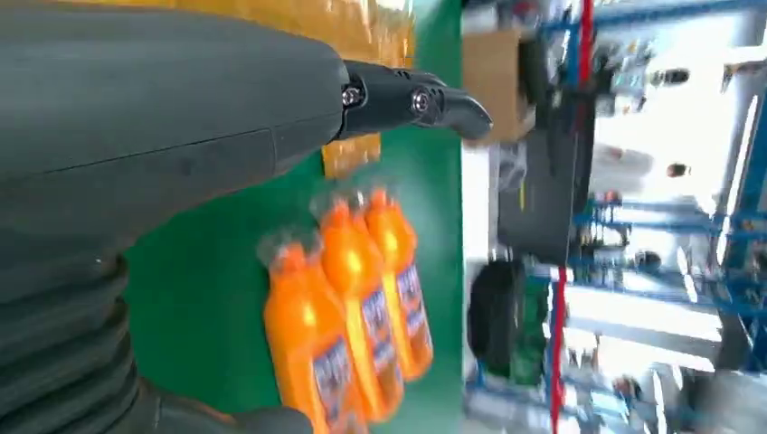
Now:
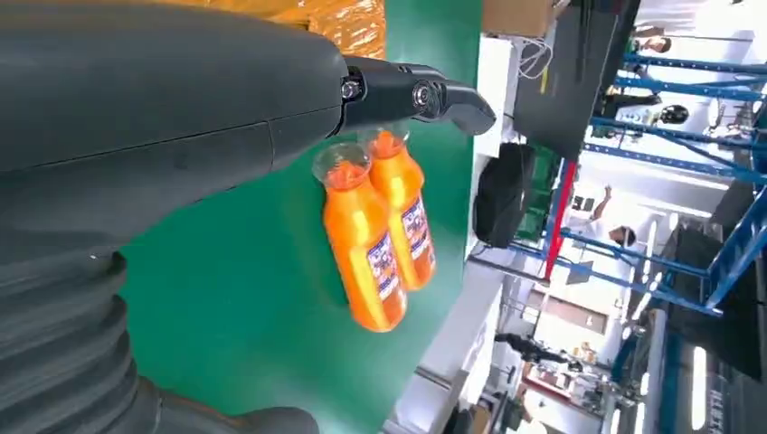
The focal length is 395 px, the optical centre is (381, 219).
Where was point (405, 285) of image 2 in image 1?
[401, 370]
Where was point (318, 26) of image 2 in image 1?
hidden
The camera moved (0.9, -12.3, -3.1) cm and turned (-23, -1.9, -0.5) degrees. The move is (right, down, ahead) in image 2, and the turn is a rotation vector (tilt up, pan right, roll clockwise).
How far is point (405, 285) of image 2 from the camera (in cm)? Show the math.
Match in image 1: (401, 370)
Lens distortion: small
Without the rotation = (401, 370) rotated by (23, 1.9, 0.5) degrees = (412, 205)
Parallax in y = 205 - 285 = -80 px
Pixels from centre = 205 - 219 = -14 px
Depth = (focal length * move down - pixels from centre * move ahead) / parallax = (395 * (-12.3) - (-14) * (-3.1)) / (-80) = (-4858.5 - 43.4) / (-80) = -4901.9 / (-80) = 61.3 cm
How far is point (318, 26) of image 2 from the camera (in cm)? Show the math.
Match in image 1: hidden, so can't triangulate
Depth ≈ 36.1 cm
